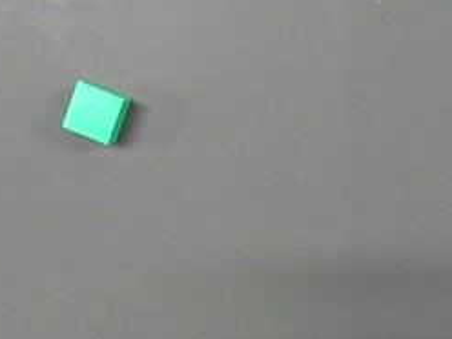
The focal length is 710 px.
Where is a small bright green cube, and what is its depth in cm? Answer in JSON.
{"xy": [99, 112], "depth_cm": 50.2}
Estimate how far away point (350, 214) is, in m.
0.541
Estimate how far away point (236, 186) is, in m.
0.540
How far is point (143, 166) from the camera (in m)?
0.539
